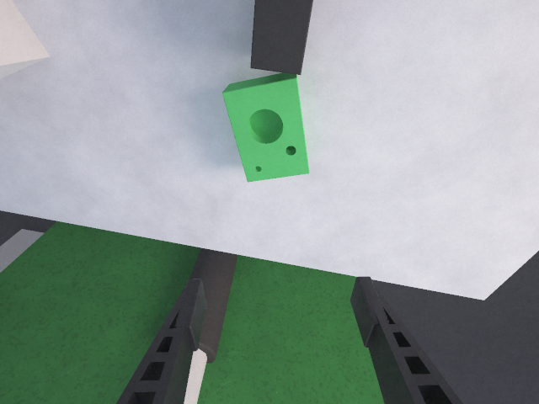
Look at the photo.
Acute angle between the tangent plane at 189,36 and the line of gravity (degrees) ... 90
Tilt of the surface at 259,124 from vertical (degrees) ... 90
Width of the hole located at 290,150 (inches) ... 0.3
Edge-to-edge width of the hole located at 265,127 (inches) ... 1.1
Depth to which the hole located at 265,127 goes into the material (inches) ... 0.5
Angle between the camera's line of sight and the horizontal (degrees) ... 55
